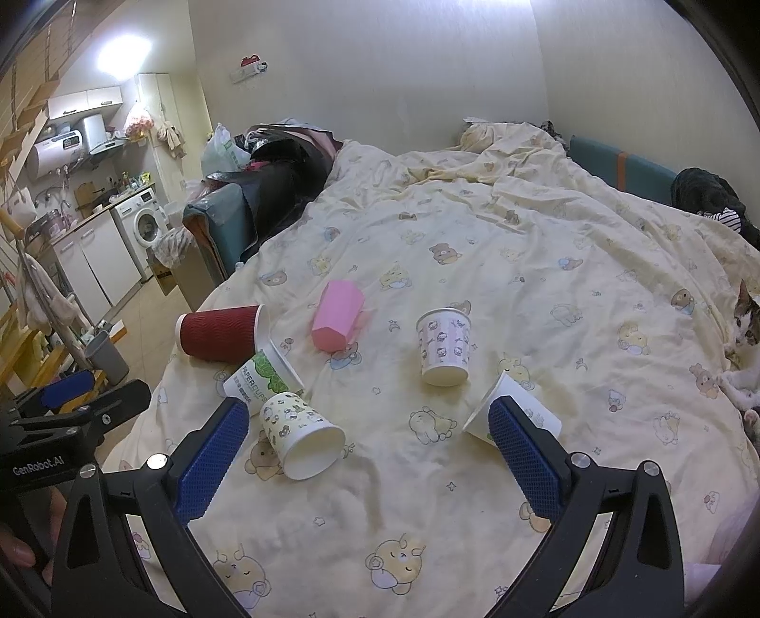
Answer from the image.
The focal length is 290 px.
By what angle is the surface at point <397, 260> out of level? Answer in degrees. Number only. 0
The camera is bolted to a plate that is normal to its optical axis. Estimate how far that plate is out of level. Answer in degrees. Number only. 52
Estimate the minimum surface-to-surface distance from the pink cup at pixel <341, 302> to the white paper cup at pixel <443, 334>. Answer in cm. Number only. 9.0
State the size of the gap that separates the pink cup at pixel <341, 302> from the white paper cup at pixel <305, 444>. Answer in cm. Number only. 10.8
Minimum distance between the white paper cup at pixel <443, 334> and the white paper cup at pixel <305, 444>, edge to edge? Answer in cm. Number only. 10.6
